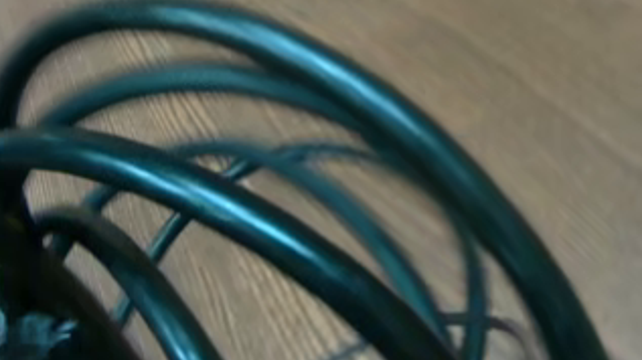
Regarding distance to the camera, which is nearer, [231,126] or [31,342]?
[31,342]

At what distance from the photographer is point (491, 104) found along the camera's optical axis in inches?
18.73

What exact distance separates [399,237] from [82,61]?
372mm

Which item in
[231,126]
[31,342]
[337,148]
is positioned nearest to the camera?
[31,342]

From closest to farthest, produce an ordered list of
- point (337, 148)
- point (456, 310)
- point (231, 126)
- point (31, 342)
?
point (31, 342) < point (456, 310) < point (337, 148) < point (231, 126)

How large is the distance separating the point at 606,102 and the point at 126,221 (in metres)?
0.355

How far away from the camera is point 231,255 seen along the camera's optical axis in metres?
0.448

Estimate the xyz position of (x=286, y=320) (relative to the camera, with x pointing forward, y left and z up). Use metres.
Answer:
(0.409, 0.020, -0.084)

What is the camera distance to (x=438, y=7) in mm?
557

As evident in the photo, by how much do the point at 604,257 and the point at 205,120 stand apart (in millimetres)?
314

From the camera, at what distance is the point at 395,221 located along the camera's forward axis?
17.07 inches

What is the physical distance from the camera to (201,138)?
1.720ft

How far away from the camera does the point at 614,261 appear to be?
0.381 m

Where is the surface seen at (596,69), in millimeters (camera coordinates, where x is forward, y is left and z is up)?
(473, -205, 82)

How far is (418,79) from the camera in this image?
50.8 centimetres

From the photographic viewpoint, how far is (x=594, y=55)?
0.482 meters

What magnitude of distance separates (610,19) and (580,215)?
0.625 ft

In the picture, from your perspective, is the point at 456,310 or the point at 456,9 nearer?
the point at 456,310

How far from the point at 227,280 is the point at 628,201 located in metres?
0.259

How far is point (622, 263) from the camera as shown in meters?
0.379

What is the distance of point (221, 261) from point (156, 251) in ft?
0.160

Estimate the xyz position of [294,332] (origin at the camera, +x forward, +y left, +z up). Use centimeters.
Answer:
(40.3, 1.5, -9.0)
